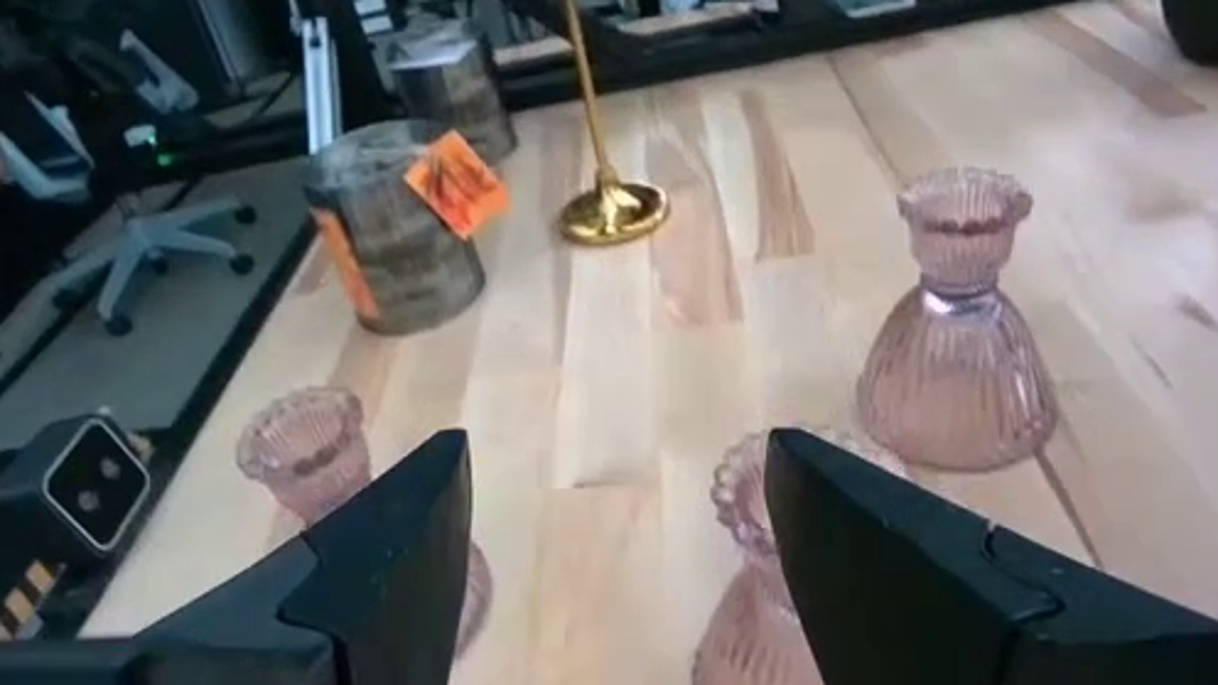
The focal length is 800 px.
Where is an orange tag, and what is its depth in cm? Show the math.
Location: (453, 180)
Opposite edges: (428, 155), (489, 215)
Size in pixels = √((489 - 428)² + (215 - 155)²) = 86 px
Actual size ≈ 4.5 cm
Distance = focal length · actual size / size in pixels = 800 · 4.5 / 86 = 41.9 cm
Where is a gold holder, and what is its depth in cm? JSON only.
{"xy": [617, 214], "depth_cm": 46.8}
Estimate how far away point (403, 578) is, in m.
0.072
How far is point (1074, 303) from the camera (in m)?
0.331
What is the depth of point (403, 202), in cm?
39.6
